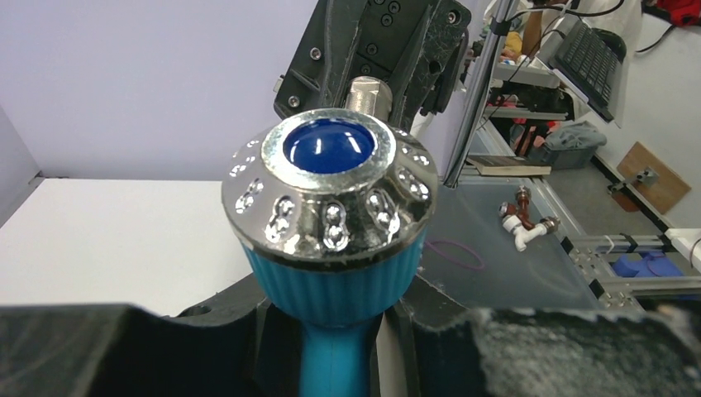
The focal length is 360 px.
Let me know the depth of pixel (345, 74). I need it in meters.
0.168 m
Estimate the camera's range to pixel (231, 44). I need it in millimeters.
724 mm
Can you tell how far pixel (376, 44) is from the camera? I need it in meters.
0.204 m
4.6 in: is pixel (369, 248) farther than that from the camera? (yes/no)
no
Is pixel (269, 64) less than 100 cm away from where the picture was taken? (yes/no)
yes
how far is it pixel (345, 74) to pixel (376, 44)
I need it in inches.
2.0 in
